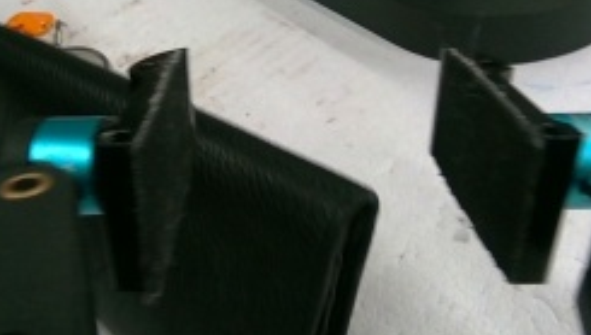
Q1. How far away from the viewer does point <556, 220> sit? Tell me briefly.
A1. Looks like 3.2 inches.

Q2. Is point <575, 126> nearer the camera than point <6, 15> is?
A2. Yes.

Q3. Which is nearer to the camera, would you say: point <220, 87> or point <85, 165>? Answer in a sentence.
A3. That's point <85, 165>.

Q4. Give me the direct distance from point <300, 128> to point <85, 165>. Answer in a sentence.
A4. They're about 7.0 inches apart.

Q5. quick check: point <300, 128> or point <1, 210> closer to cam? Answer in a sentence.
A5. It's point <1, 210>.

